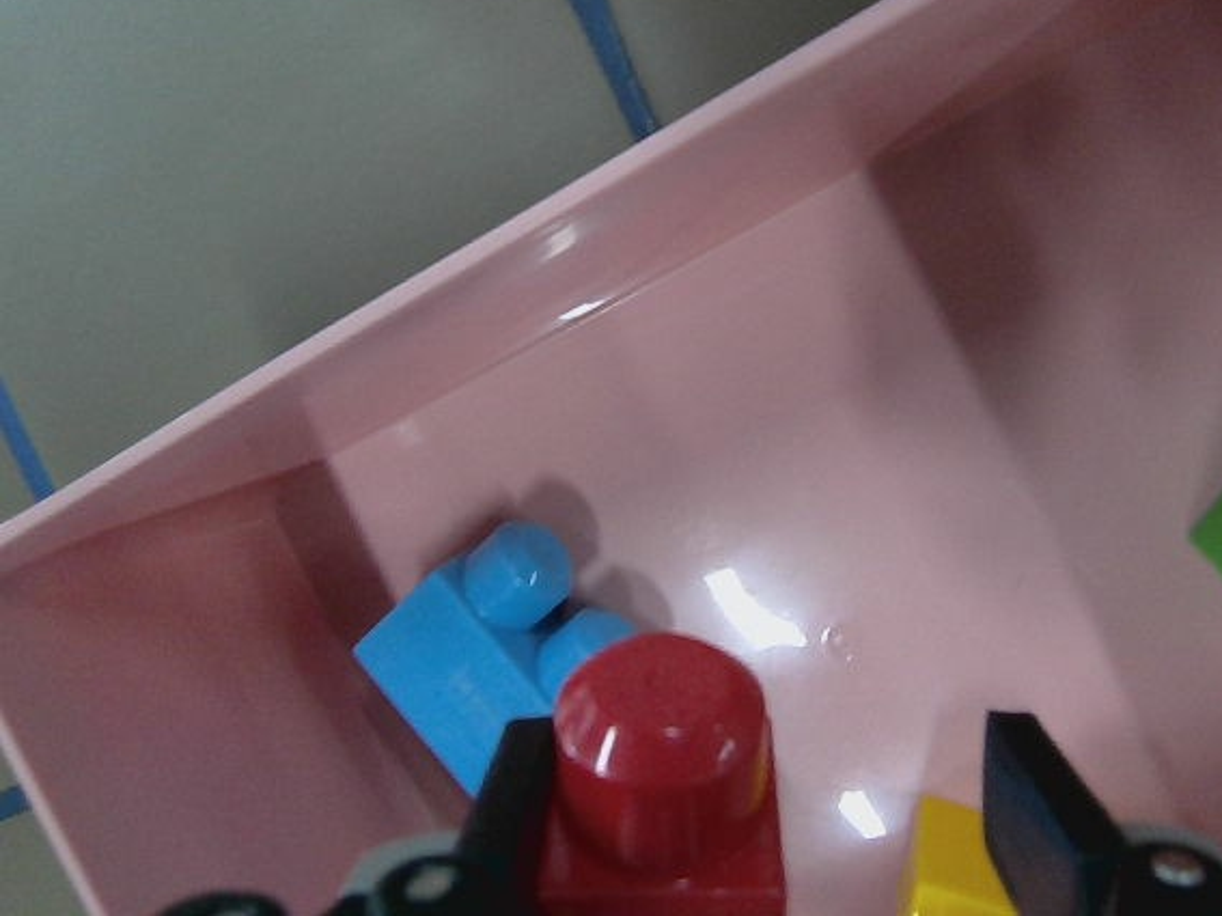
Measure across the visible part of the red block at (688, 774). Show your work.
Physical size ≈ 2.9 cm
Edges: (557, 774), (772, 774)
Apparent size = 772 - 557 = 215 px
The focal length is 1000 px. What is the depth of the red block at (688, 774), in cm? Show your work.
Distance = focal length * physical size / apparent size = 1000 * 2.9 / 215 = 13.5 cm
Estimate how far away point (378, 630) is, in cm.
27.3
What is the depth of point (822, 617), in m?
0.279
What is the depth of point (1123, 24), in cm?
23.6
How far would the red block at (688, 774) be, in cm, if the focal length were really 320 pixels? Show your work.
Distance = focal length * physical size / apparent size = 320 * 2.9 / 215 = 4.3 cm
